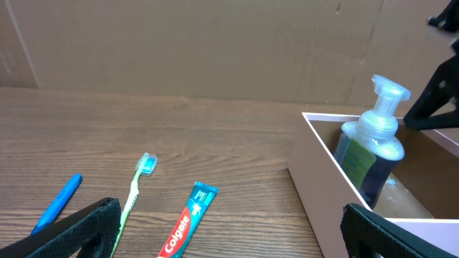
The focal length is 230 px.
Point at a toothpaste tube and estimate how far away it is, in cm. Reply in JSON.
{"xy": [204, 192], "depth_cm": 31.5}
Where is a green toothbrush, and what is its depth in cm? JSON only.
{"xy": [147, 162], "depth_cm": 35.8}
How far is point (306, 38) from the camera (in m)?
0.55
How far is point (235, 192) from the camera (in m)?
0.33
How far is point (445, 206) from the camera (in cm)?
30.0
